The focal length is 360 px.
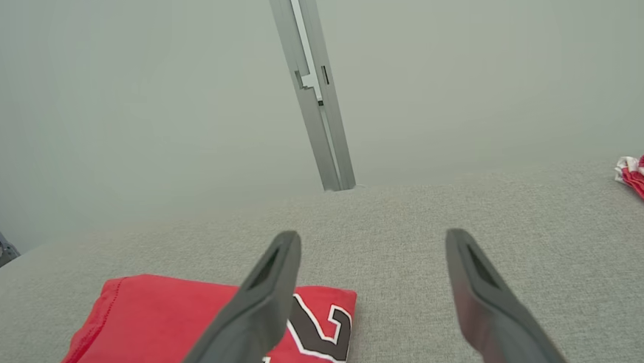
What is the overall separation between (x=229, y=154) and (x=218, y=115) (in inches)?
3.45

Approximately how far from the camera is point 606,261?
0.835 ft

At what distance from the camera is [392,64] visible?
27.97 inches

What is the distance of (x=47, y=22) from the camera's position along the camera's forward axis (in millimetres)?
816

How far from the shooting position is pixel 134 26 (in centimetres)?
78.3

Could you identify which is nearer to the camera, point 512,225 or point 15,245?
point 512,225

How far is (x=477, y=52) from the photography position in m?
0.67

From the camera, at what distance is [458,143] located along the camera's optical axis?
74.4 centimetres

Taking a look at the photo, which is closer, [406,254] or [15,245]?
[406,254]

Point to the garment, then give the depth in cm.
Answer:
(131, 361), 23.9 cm

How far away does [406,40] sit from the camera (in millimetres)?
688

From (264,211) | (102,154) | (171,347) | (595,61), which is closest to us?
(171,347)

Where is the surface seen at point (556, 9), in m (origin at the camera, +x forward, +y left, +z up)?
(0.615, -0.409, 0.301)

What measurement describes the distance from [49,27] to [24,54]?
10.0 cm

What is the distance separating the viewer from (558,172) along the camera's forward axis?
40.6 cm

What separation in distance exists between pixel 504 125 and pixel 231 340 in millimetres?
759

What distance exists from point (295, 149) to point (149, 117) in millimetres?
334

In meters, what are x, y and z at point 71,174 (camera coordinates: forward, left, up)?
(0.966, 0.625, 0.017)
